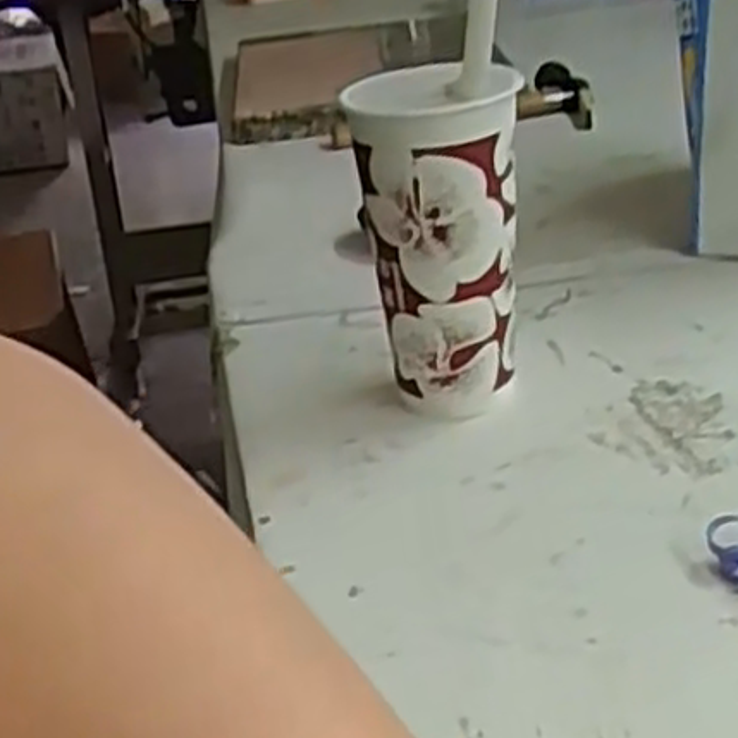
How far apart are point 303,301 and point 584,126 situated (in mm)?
431

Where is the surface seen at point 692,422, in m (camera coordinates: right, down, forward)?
(0.164, 0.027, 0.634)

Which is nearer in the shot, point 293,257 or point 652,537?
point 652,537

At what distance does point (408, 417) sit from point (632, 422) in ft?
0.383

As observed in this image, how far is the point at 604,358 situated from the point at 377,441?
0.141 m

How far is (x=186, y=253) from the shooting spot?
255.2cm

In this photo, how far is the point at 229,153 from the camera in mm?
1178

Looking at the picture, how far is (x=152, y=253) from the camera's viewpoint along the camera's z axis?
257.3cm

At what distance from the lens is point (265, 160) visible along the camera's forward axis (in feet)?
3.794

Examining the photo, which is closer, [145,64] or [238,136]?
[238,136]

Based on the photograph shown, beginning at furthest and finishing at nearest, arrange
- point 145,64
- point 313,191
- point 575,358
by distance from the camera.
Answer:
point 145,64 → point 313,191 → point 575,358

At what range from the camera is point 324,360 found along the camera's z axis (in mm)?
741

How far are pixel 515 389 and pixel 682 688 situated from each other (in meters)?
0.240

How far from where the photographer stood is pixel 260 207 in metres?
1.039

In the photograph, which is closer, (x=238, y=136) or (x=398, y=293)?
(x=398, y=293)

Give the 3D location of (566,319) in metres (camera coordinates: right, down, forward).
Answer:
(0.120, -0.030, 0.762)

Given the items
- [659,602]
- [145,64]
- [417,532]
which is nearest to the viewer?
[659,602]

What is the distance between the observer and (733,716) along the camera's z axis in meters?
0.445

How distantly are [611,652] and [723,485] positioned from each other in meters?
0.132

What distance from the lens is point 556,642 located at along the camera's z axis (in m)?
0.491

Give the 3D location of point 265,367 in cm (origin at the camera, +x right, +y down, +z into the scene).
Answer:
(-6.2, -0.1, 75.6)

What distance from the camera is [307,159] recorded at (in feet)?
3.748

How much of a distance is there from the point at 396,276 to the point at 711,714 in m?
0.272
